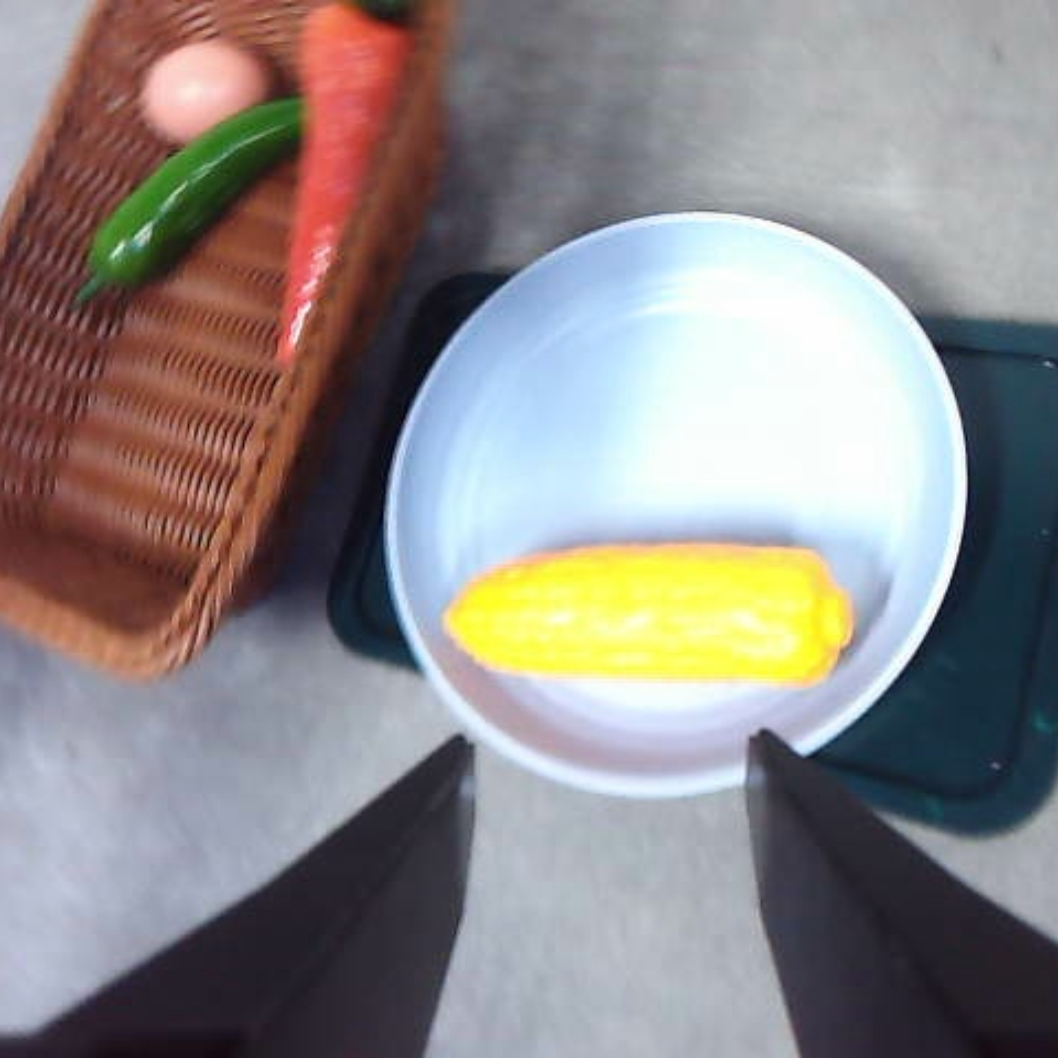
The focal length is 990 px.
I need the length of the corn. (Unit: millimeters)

133mm

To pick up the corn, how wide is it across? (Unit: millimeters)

43mm

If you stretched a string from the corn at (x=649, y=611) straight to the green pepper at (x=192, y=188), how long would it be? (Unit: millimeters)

282mm

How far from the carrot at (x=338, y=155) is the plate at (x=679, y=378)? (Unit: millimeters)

152mm

